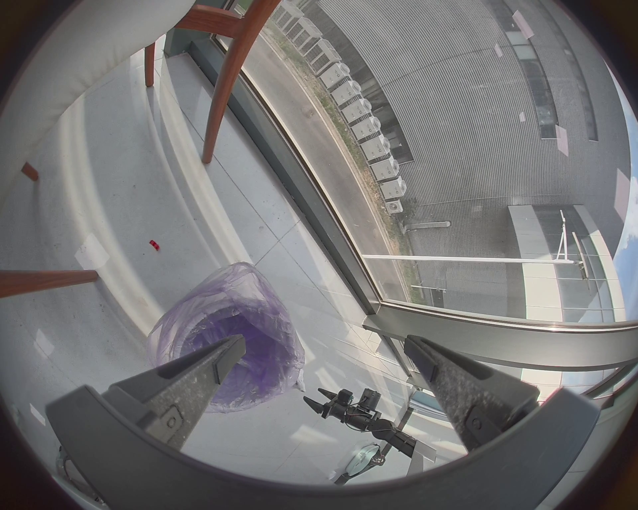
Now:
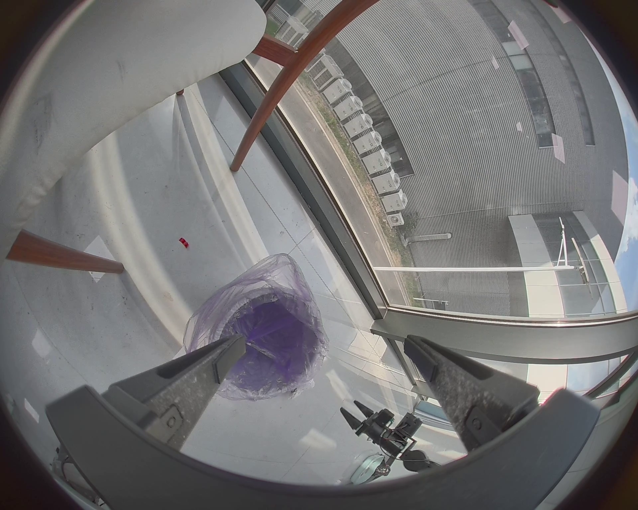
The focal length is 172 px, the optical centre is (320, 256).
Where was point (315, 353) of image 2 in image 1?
[288, 366]
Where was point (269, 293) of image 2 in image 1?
[229, 306]
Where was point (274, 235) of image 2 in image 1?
[252, 231]
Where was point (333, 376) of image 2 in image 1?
[323, 374]
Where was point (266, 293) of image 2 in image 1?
[225, 307]
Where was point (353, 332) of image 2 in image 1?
[344, 328]
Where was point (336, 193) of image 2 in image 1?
[323, 182]
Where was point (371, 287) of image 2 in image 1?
[362, 281]
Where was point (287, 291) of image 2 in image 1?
[250, 303]
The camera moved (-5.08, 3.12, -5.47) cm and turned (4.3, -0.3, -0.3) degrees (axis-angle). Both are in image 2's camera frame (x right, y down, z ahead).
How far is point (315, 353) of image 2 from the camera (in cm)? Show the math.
Match in image 1: (288, 366)
Lens distortion: too large to triangulate
Estimated depth ≈ 34.3 cm
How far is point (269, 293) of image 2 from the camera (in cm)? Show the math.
Match in image 1: (229, 306)
Lens distortion: too large to triangulate
Estimated depth ≈ 29.6 cm
